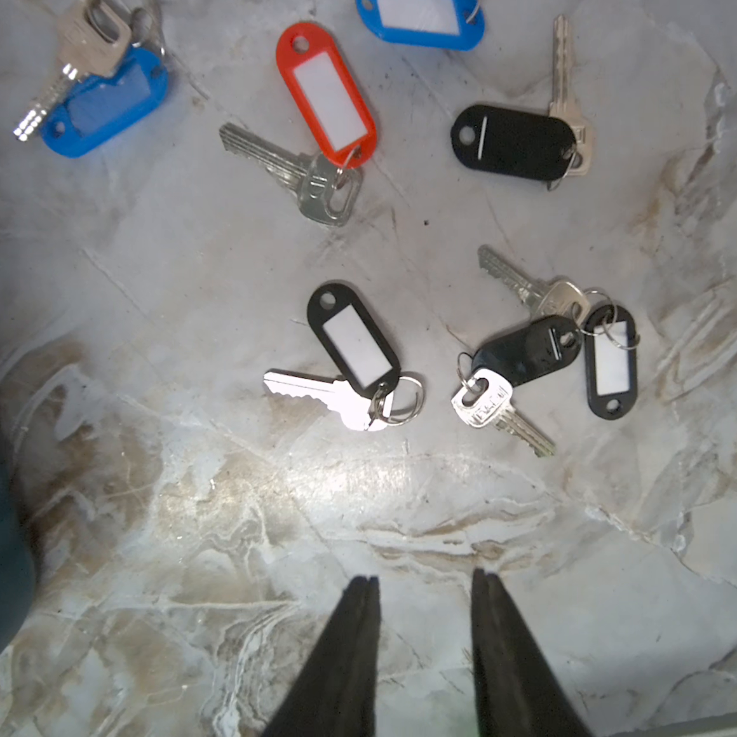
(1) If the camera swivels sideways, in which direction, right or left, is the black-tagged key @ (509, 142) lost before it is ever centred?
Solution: Left.
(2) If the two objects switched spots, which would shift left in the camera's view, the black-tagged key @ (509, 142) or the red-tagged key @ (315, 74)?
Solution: The black-tagged key.
